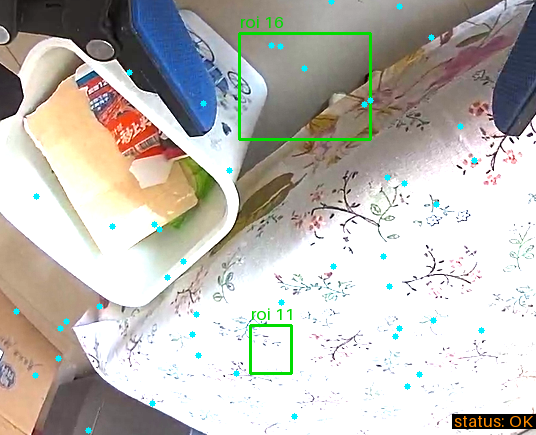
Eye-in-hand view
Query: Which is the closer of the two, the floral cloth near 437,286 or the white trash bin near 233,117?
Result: floral cloth
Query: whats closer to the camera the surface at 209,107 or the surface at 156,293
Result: surface at 209,107
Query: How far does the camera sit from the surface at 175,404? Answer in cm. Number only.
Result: 46.2
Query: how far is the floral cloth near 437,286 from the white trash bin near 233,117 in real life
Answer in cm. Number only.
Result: 24.5
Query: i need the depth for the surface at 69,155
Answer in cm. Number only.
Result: 36.0
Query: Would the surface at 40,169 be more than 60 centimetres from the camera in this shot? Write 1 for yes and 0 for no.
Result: 0
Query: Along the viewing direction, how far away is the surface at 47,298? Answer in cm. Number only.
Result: 98.5
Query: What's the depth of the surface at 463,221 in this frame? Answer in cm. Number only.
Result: 23.0
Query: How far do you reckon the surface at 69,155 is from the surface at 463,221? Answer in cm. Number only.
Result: 35.2
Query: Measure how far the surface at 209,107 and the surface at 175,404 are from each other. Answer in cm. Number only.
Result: 45.1
